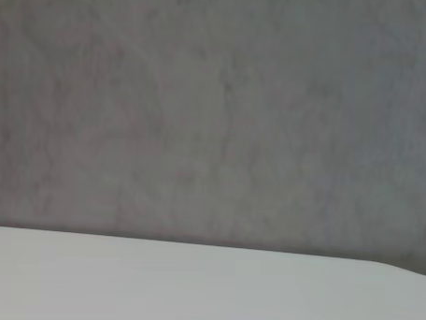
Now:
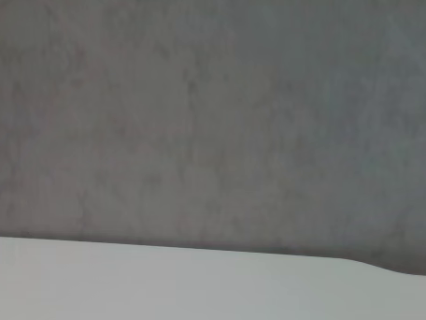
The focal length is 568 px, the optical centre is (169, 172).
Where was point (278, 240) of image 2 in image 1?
[308, 241]
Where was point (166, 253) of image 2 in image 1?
[197, 250]
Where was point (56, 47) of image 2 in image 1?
[97, 47]
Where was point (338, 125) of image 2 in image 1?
[371, 129]
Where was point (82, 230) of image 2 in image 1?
[115, 225]
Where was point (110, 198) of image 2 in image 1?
[144, 195]
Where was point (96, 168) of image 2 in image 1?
[131, 166]
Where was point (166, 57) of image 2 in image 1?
[204, 59]
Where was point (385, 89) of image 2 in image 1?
[419, 94]
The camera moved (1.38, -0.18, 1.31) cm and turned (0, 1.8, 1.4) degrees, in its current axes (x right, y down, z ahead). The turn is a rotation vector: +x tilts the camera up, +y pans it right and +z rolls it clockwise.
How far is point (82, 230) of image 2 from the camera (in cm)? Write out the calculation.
In image 1: (115, 225)
Lens distortion: small
Corrected for the turn = (115, 225) rotated by (0, -1.8, -1.4) degrees = (98, 227)
Disparity in x = 98 - 82 = 16 px
Pixels from centre = 98 - 169 = -71 px
Depth = (focal length * move right - pixels from centre * move ahead) / disparity = (568 * 1.38 - (-71) * 1.31) / 16 = (783.84 - (-93.01)) / 16 = 876.85 / 16 = 54.8 cm
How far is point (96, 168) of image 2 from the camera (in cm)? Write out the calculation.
In image 1: (131, 166)
Lens distortion: small
Corrected for the turn = (131, 166) rotated by (0, -1.8, -1.4) degrees = (113, 167)
Disparity in x = 113 - 96 = 17 px
Pixels from centre = 113 - 169 = -56 px
Depth = (focal length * move right - pixels from centre * move ahead) / disparity = (568 * 1.38 - (-56) * 1.31) / 17 = (783.84 - (-73.36)) / 17 = 857.2 / 17 = 50.4 cm
